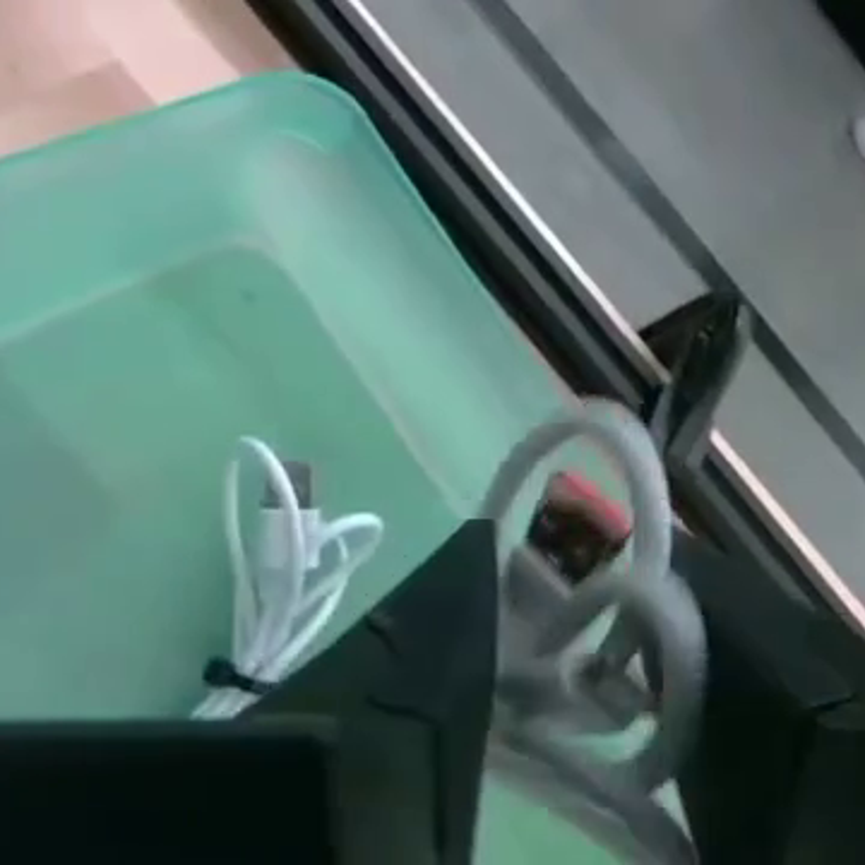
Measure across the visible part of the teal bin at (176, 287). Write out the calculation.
Physical size ~ 13.3 cm
Edges: (21, 156), (193, 704)
Apparent size = sqrt((193 - 21)**2 + (704 - 156)**2) = 574 px
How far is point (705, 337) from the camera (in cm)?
28.7
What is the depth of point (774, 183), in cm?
196.8
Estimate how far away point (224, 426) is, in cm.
22.3
